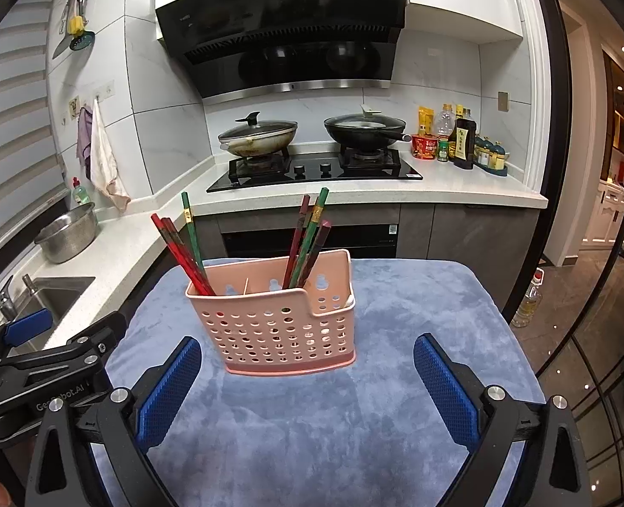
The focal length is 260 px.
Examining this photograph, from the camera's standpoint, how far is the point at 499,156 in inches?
34.97

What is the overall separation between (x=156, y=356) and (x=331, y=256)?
33.1 centimetres

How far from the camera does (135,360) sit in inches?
13.83

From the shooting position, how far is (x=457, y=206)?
2.547 feet

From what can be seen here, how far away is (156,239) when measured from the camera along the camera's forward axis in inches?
24.20

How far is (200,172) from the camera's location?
1125mm

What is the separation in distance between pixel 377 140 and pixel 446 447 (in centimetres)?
92.4

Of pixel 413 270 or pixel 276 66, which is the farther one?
pixel 276 66

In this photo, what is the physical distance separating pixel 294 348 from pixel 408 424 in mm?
169

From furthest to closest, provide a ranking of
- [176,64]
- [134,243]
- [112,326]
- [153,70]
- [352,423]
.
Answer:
[176,64], [153,70], [134,243], [352,423], [112,326]

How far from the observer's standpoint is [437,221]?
0.812 m

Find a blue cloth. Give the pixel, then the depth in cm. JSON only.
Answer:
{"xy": [349, 405], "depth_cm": 27.8}

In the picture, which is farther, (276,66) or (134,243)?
(276,66)

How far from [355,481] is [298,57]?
1.283m

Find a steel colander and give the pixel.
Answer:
(69, 232)

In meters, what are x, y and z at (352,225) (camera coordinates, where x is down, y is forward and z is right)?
(-0.091, 0.838, 0.129)

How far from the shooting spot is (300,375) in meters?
0.326

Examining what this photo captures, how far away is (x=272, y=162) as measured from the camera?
1023 mm

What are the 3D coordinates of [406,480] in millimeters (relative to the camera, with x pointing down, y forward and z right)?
(237, 186, 101)

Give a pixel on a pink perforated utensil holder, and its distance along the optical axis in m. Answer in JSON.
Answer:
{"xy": [281, 324], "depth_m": 0.280}
